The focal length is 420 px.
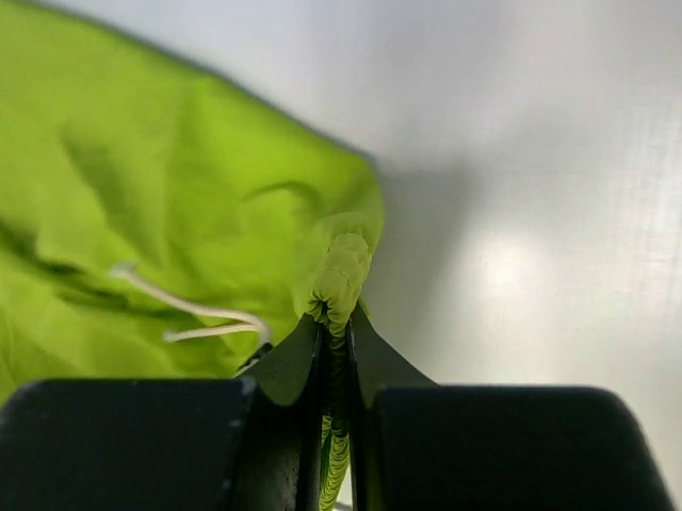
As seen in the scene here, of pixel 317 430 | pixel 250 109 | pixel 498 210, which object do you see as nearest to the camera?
pixel 317 430

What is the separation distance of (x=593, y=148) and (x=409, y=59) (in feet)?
0.307

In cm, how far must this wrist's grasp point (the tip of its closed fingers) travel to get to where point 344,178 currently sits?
10.1

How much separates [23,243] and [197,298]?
0.149 m

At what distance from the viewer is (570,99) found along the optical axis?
179mm

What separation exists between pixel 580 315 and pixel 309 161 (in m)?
0.164

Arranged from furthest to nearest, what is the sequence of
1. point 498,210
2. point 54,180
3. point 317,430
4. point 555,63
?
point 54,180
point 498,210
point 555,63
point 317,430

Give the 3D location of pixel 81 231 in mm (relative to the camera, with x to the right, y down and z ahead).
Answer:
(-180, -16, 285)

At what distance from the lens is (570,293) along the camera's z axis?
207mm

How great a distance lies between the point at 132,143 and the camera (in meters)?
0.262

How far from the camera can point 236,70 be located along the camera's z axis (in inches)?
9.64

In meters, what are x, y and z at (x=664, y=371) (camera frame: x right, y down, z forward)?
(0.157, 0.056, 0.201)

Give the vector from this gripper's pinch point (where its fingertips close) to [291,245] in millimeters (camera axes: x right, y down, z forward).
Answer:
(-27, -24, 94)

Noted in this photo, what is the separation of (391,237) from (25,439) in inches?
8.48

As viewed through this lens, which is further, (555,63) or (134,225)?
(134,225)

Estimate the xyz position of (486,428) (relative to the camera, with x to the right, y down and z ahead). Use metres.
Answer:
(0.011, 0.013, 0.032)

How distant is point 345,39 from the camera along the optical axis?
0.212 m

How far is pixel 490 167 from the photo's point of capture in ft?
0.666

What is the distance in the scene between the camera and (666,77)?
0.163m

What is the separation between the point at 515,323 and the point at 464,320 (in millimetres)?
27

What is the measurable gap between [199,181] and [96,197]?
80 mm

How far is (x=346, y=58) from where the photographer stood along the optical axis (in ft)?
0.705

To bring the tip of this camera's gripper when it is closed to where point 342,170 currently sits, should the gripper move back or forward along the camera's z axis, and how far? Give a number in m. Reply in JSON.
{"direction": "forward", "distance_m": 0.081}

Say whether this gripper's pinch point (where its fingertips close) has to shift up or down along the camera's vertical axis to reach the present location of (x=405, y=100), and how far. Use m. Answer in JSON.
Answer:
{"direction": "up", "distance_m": 0.096}

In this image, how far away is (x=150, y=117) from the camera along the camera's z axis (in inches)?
10.04

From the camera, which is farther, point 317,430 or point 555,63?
point 555,63
